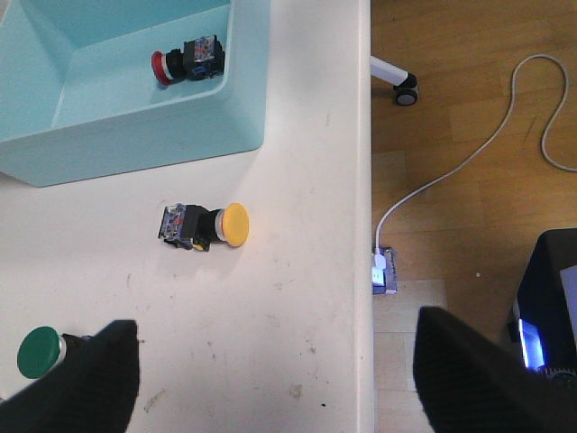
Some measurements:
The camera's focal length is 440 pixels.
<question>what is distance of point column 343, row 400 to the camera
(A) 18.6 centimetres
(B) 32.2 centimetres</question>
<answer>B</answer>
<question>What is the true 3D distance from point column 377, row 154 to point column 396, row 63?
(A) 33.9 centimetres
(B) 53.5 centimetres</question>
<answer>A</answer>
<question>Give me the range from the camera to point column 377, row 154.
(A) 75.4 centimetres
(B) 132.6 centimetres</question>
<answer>B</answer>
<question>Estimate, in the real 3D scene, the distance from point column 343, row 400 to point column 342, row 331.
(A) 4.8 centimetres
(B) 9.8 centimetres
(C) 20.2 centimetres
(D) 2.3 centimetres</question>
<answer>A</answer>
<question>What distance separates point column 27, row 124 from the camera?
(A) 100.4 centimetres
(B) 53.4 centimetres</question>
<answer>B</answer>
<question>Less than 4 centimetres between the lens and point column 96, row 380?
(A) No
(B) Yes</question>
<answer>A</answer>
